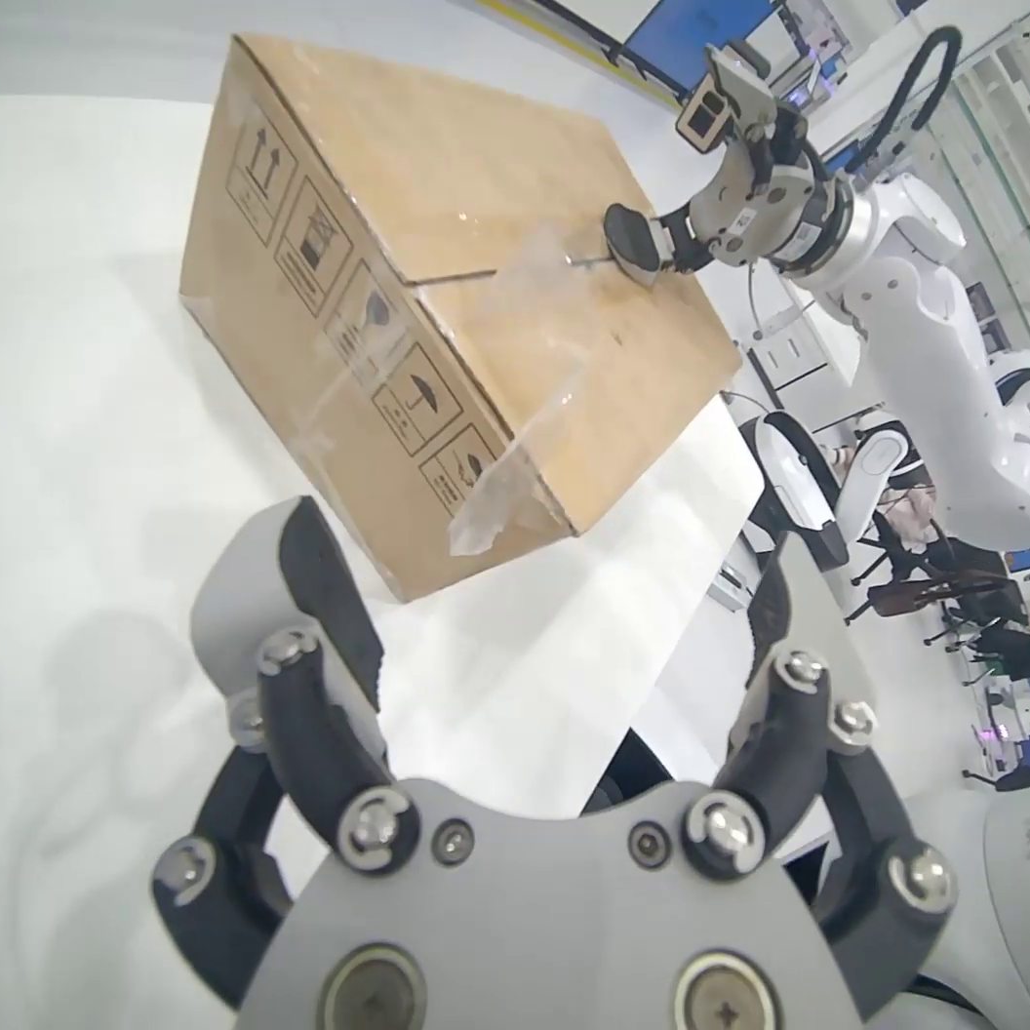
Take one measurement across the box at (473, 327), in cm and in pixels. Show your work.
Actual span ≈ 23.4 cm
Edge pixels: (266, 36), (606, 514)
Apparent span = √((606 - 266)² + (514 - 36)²) = 587 px
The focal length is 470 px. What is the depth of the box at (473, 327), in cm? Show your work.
Distance from the camera = focal length × actual span / apparent span = 470 × 23.4 / 587 = 18.7 cm
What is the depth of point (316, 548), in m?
0.10
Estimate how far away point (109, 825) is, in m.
0.19
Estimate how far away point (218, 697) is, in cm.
22.7
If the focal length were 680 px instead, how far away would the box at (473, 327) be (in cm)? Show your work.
Distance from the camera = focal length × actual span / apparent span = 680 × 23.4 / 587 = 27.1 cm
